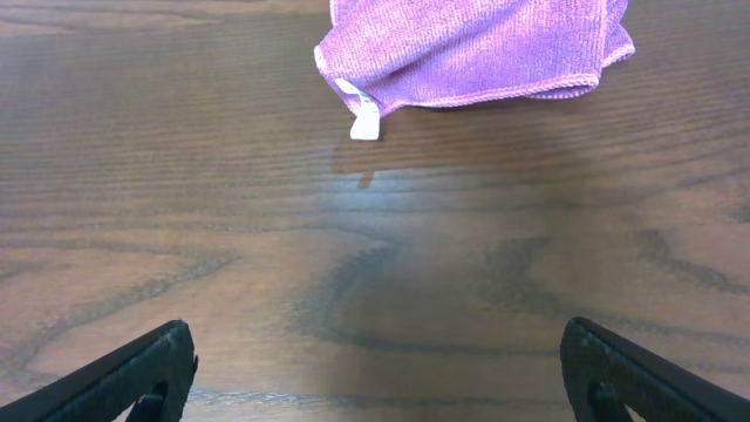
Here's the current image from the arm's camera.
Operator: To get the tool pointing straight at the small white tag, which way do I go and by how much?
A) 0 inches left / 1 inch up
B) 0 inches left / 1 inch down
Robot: A
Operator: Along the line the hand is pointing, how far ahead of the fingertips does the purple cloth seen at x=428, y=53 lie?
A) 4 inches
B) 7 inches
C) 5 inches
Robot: C
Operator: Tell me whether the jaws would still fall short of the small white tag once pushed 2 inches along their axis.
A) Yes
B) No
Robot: A
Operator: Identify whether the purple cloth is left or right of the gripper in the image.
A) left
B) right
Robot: B
